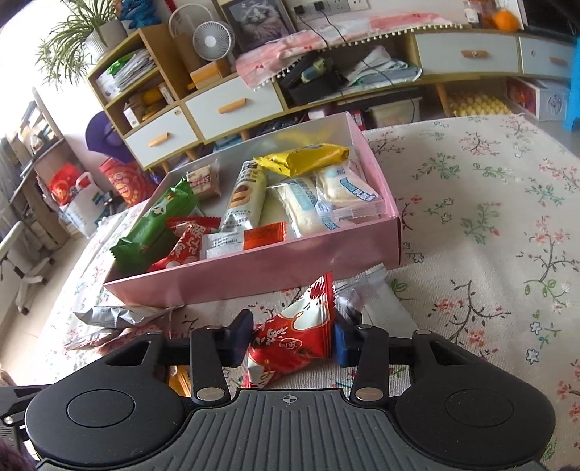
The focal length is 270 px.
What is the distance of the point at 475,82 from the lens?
85.5cm

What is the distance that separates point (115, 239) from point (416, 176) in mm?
437

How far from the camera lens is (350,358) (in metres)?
0.089

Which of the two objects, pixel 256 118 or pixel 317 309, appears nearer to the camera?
pixel 317 309

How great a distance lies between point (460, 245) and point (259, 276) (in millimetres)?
143

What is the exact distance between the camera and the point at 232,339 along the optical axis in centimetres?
9.3

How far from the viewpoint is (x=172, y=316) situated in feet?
0.674

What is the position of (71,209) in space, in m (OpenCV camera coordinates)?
(-1.393, -0.256, 1.284)

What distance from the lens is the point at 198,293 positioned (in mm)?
200

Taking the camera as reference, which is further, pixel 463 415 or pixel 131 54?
pixel 131 54

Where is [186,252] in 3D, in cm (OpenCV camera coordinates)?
(-8.8, 0.2, 21.5)

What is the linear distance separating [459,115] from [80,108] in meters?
2.007

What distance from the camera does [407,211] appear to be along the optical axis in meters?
0.204

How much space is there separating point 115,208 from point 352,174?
1687mm

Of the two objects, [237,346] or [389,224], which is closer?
[237,346]

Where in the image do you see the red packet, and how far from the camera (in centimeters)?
(294, 337), 11.5 centimeters

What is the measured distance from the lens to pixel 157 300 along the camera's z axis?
210 millimetres

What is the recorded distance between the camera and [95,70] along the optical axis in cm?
76.2
